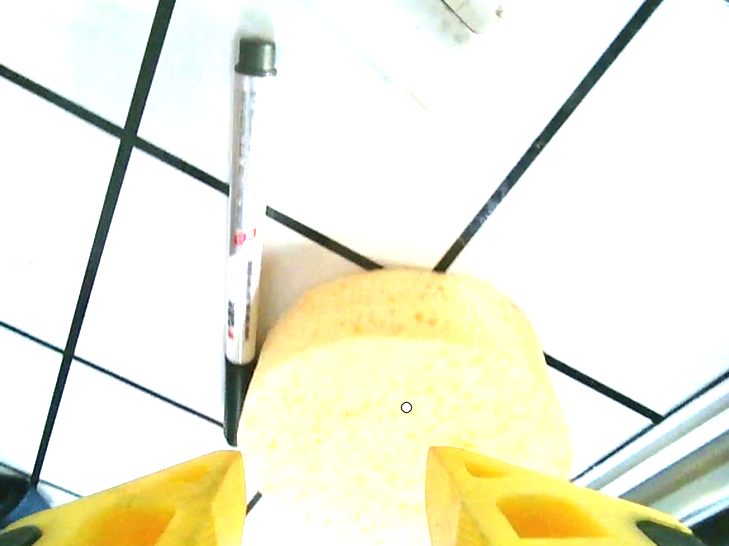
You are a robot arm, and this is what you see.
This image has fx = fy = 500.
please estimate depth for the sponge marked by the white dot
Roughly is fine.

Estimated at 14 cm.

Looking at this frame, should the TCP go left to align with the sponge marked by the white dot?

no

